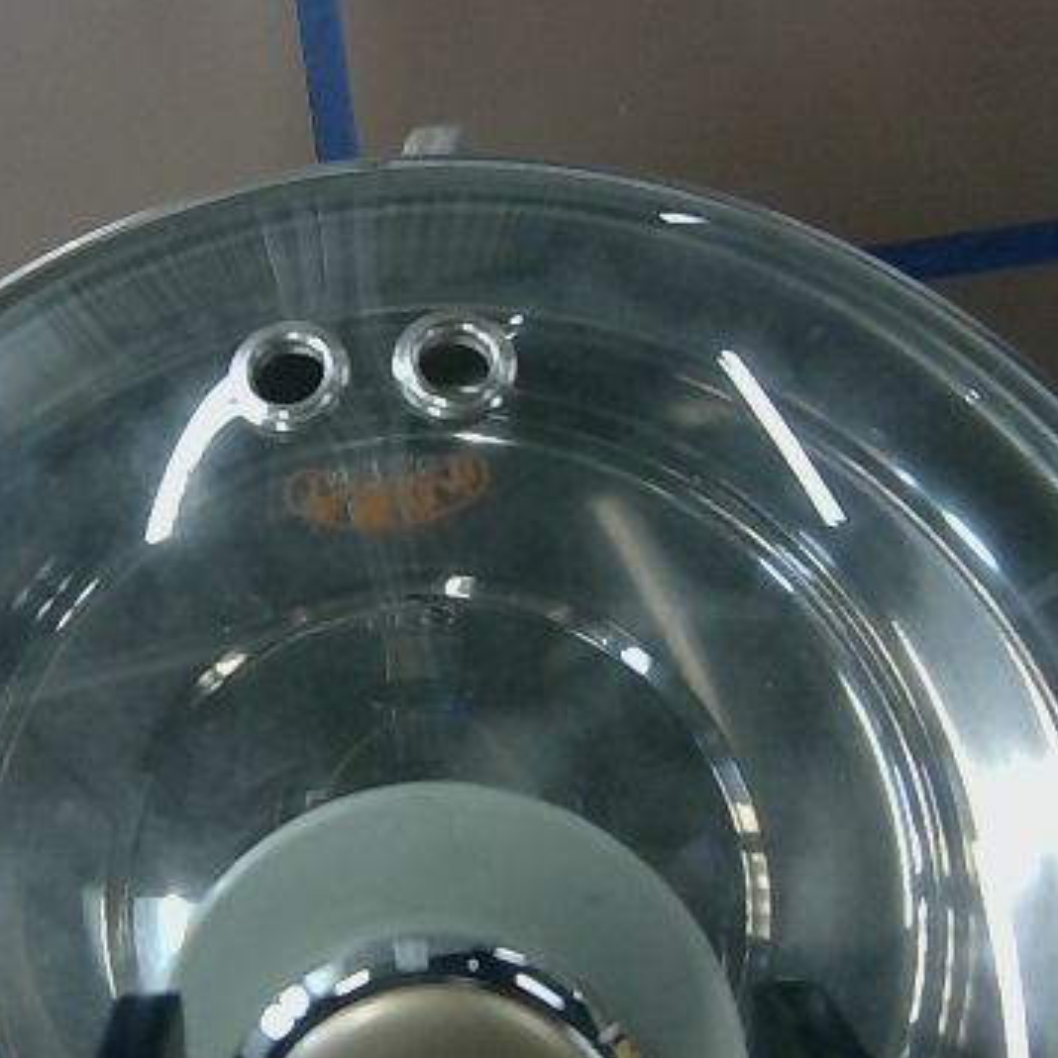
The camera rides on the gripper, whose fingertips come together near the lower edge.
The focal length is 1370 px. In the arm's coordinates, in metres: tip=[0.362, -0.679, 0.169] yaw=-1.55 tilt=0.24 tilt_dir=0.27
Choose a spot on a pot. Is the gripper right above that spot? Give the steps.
Pot: at (450, 500)
Going straight down, the gripper lands at: (464, 1051)
Error right in the image ≈ -0.001 m
Error up in the image ≈ 0.071 m
Image right, in the arm's axes = (cos(yaw), sin(yaw)) = (cos(-1.55), sin(-1.55)) = (0.021, -1.000)
Image up, in the arm's axes = (-sin(yaw), cos(yaw)) = (1.000, 0.021)
Move = error right × image right + error up × image up = -0.001 × (0.021, -1.000) + 0.071 × (1.000, 0.021) = (0.071, 0.002) m
Goal = tip + move = (0.362, -0.679) + (0.071, 0.002) = (0.433, -0.677) m
Length of the move = √(0.071² + 0.002²) = 0.071 m
Lined up (within 0.02 m)? 0.071 ≥ 0.02, so no
